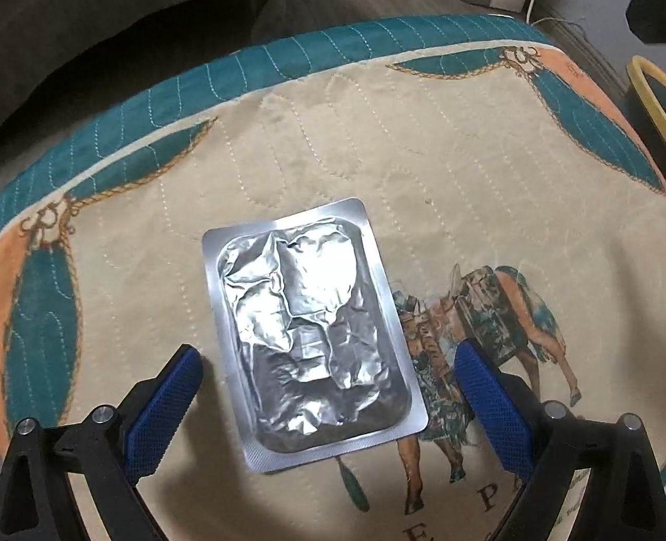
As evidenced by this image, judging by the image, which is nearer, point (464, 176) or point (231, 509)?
point (231, 509)

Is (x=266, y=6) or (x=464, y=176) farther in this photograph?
(x=266, y=6)

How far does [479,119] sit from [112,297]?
0.207 meters

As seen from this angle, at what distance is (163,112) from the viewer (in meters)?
0.141

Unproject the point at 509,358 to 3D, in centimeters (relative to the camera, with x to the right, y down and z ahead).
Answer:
(7.3, 3.7, 11.5)

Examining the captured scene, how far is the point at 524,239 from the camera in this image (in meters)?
0.130

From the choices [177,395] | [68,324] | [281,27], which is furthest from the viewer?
[281,27]

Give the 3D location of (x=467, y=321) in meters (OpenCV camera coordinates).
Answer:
(0.054, 0.021, 0.120)

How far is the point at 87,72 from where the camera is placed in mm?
516

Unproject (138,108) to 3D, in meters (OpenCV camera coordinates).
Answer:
(-0.114, -0.093, 0.142)

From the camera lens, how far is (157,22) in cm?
57.1

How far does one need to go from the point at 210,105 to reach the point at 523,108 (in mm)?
183

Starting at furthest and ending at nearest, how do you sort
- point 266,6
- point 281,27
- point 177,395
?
point 281,27 > point 266,6 > point 177,395

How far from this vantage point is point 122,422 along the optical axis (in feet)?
0.211

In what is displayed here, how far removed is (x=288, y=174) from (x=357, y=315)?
7.1 cm

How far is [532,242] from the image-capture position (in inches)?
5.11

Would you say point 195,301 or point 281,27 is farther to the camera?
point 281,27

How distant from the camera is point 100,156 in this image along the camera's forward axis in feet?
0.439

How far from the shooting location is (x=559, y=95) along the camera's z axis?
15.5 cm

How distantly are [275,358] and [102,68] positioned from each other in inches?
34.23

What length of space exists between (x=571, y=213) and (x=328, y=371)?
0.479 feet

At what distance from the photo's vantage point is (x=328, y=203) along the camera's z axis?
0.438 ft

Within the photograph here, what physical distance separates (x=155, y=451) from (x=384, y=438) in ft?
0.255
